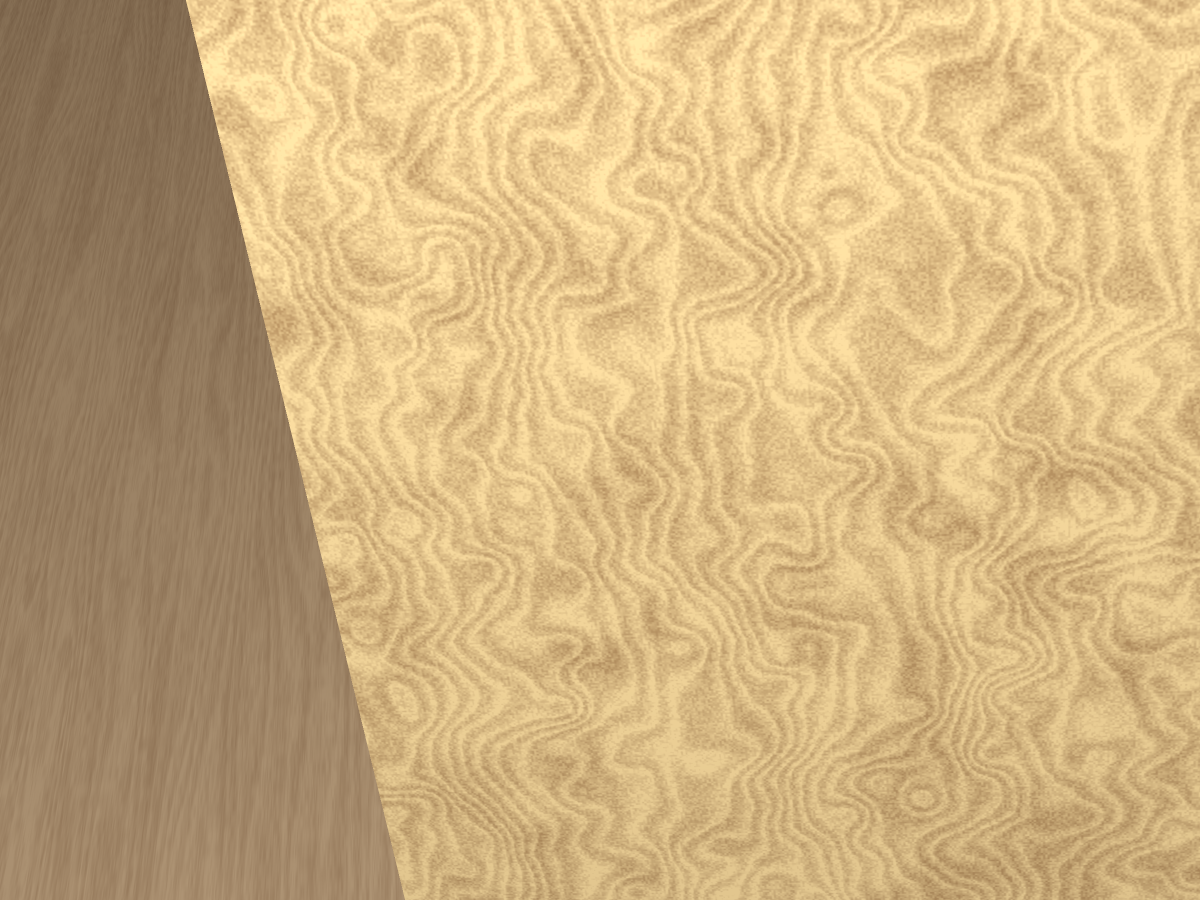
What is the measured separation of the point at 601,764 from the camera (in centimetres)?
36.3

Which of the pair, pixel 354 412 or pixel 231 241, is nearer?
pixel 354 412

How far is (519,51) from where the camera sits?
0.290m

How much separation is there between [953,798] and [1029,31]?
0.442 feet

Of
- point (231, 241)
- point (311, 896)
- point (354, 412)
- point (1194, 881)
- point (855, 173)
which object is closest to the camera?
point (855, 173)

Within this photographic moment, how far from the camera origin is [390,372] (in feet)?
1.056

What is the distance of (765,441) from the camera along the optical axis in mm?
322

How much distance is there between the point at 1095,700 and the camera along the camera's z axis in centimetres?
34.5

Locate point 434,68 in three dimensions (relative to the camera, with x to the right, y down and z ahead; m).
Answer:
(-0.022, -0.050, 0.293)

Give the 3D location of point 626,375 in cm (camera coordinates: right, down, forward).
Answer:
(0.4, -1.1, 31.8)

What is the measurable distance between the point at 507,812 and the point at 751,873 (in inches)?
1.67

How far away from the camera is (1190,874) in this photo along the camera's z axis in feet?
1.195

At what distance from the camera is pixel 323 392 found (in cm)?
32.5

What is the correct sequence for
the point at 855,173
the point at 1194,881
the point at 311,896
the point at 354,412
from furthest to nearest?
the point at 311,896, the point at 1194,881, the point at 354,412, the point at 855,173

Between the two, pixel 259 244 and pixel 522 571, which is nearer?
pixel 259 244

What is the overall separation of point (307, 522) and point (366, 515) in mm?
585

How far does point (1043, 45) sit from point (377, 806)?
539mm

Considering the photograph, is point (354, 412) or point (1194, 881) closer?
point (354, 412)

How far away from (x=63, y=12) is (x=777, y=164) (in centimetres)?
117.8

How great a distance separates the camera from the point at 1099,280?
0.301 meters

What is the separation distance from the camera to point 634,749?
0.361 meters

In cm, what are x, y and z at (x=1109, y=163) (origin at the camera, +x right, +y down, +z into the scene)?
(6.7, -3.7, 29.1)

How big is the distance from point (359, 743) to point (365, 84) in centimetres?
53.2
